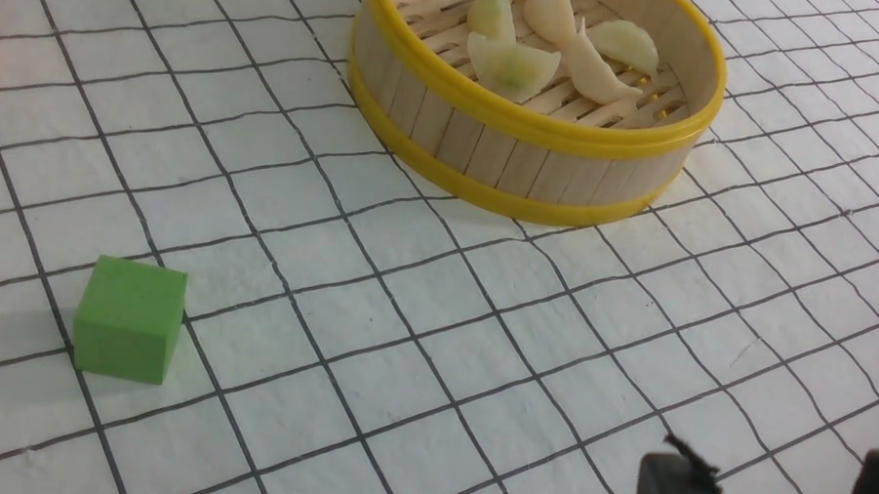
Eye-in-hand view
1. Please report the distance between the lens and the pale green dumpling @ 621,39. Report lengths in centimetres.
I'd say 55.6 centimetres.
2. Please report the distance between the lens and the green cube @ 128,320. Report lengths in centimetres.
I'd say 34.1 centimetres.
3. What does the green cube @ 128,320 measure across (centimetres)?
Close to 3.8 centimetres.
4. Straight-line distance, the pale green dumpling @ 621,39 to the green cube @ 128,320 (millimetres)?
It comes to 362 millimetres.
